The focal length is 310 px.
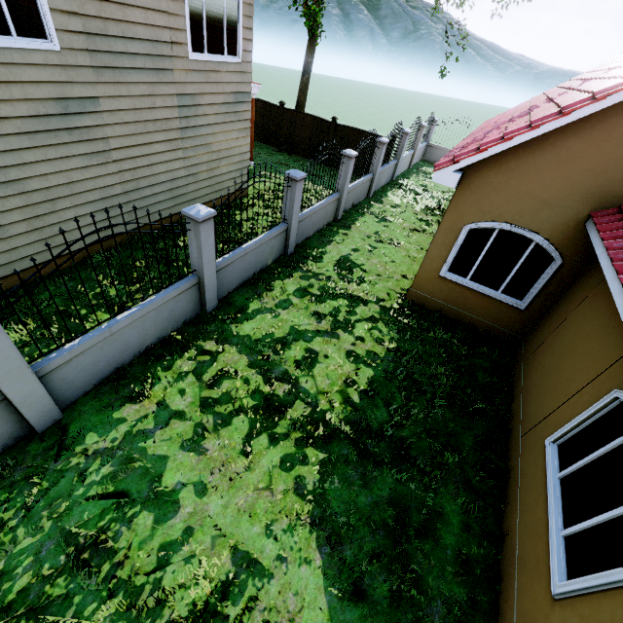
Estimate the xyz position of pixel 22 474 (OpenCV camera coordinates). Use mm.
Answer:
(-3898, 2202, 4207)

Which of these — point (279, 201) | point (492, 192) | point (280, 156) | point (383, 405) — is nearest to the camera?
point (383, 405)

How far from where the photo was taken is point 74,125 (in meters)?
6.27

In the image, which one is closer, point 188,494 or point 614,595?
point 614,595

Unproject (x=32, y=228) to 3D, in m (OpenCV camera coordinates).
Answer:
(-5.75, -1.72, 6.42)

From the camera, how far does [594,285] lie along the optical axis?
18.1 ft

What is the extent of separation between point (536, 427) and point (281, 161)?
50.3 ft

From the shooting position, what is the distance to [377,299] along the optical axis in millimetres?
8406

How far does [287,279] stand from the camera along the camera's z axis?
8.41 m

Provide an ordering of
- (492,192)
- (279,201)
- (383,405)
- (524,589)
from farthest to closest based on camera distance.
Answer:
(279,201)
(492,192)
(383,405)
(524,589)

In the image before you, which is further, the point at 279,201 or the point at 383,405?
the point at 279,201

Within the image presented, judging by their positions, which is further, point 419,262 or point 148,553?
point 419,262

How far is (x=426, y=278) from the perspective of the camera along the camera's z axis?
796cm

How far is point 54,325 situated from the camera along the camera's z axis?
236 inches

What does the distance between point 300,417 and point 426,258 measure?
194 inches

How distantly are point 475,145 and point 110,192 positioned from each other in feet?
26.7

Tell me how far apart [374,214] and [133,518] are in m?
11.9

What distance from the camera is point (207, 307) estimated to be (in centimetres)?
689

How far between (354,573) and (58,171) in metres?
8.80

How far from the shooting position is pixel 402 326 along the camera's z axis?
24.6 feet

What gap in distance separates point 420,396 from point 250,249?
5035 millimetres

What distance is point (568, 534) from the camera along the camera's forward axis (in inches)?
137

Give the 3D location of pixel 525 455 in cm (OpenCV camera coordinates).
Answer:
(343, 231, 500)
